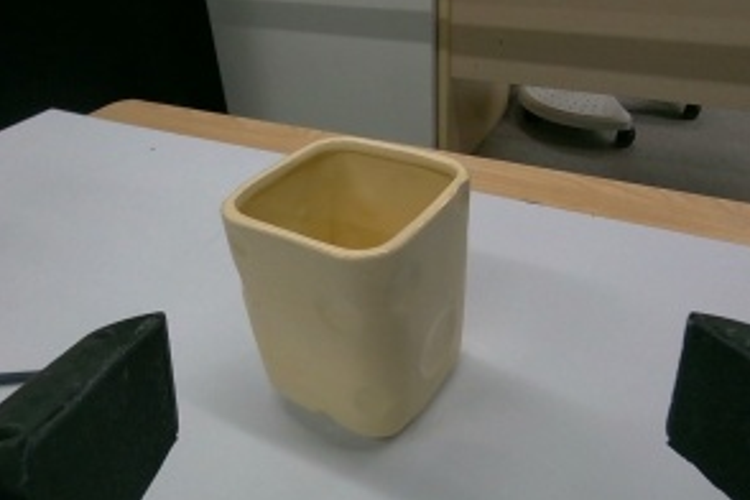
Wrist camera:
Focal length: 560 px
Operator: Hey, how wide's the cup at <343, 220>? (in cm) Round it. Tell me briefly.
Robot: The span of the cup at <343, 220> from edge to edge is 9 centimetres.
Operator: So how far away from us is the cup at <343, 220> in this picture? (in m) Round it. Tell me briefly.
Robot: The range from the camera to the cup at <343, 220> is 0.28 metres.
